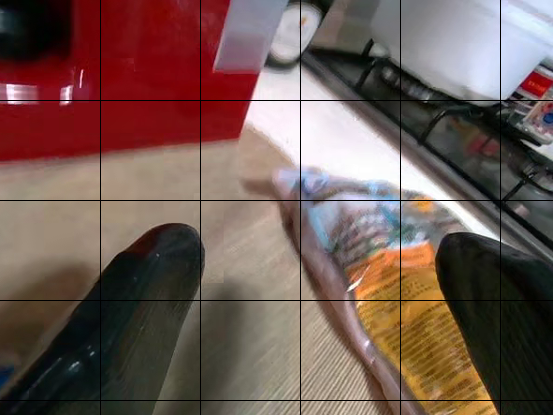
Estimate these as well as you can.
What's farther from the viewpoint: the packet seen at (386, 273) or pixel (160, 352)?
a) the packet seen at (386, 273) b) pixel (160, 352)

a

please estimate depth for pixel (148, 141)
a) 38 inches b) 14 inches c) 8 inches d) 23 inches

c

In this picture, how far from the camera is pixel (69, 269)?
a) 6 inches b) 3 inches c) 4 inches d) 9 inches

a

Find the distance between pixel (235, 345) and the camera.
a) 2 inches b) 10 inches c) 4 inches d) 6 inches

d

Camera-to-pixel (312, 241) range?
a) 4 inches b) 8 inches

b

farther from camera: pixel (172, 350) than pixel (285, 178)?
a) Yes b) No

b

